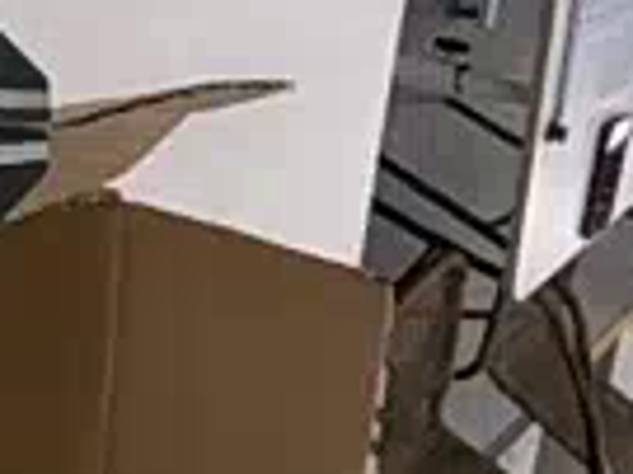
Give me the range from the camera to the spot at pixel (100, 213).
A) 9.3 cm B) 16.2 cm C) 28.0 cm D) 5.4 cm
C) 28.0 cm
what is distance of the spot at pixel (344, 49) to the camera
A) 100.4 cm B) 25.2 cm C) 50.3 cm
C) 50.3 cm
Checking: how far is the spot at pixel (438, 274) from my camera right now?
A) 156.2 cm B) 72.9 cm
A) 156.2 cm
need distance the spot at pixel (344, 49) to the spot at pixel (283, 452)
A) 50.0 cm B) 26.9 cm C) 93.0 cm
B) 26.9 cm
